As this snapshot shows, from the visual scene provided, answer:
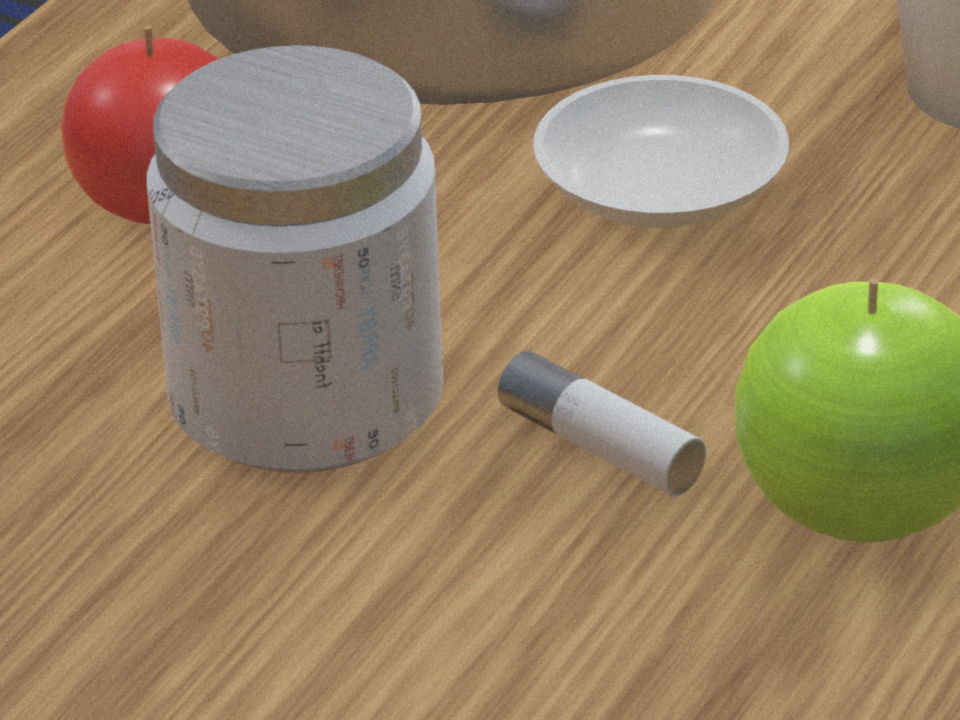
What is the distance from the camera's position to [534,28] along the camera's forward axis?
3.804 ft

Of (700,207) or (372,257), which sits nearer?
(372,257)

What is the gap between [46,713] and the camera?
3.058 ft

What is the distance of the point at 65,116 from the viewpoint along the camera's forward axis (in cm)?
110.2

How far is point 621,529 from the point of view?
0.989 metres

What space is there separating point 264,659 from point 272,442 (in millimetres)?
78

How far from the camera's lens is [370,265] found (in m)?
0.972

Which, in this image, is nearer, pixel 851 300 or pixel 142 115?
pixel 851 300

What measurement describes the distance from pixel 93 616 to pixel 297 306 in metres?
0.102

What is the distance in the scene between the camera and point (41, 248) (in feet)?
3.642

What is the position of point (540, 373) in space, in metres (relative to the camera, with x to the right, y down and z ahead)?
(0.018, 0.004, 1.019)

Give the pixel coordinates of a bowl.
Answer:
[661, 149]

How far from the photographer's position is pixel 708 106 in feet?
3.755

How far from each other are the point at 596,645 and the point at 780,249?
198 mm

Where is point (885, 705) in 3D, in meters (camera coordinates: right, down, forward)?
(0.107, 0.091, 0.926)

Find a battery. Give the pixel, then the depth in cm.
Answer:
[602,423], 100.3 cm

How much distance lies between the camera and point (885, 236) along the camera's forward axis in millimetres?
1103

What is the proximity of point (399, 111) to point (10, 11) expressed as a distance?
157.0 cm
